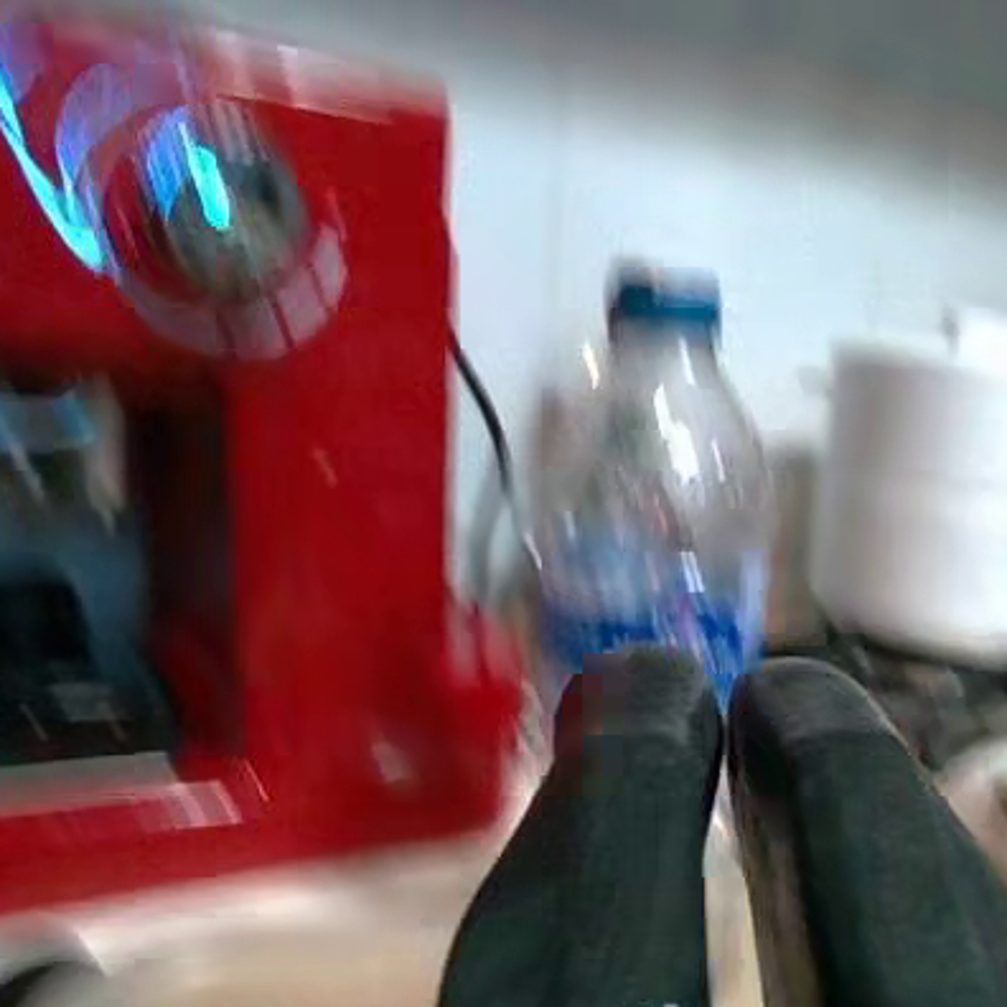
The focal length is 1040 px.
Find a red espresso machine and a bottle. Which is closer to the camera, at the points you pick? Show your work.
Red espresso machine: at (179, 217), depth ≈ 30.8 cm
Bottle: at (654, 514), depth ≈ 26.3 cm
Depths: 26.3 < 30.8
Answer: bottle
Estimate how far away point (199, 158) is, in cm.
30.7
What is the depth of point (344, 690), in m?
0.381
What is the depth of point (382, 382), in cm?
36.3
